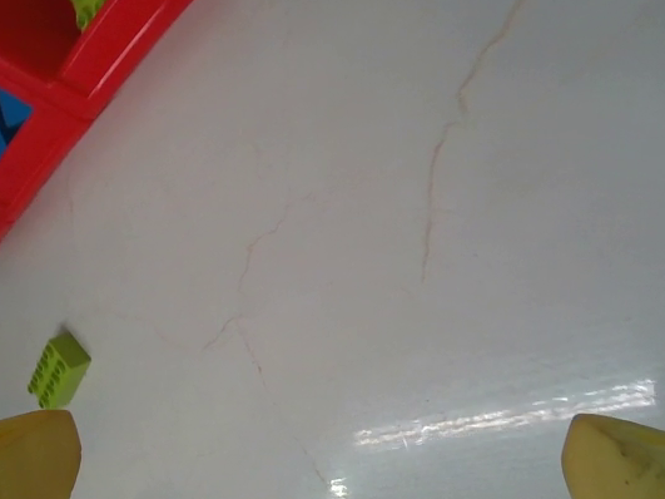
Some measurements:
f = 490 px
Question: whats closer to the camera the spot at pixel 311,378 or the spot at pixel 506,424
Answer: The spot at pixel 506,424

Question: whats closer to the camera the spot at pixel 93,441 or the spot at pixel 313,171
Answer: The spot at pixel 313,171

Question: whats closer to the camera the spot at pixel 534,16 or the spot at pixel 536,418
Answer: The spot at pixel 534,16

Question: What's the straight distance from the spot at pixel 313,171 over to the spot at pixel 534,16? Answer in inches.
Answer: 4.6 inches

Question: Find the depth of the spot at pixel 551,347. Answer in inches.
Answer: 8.5 inches

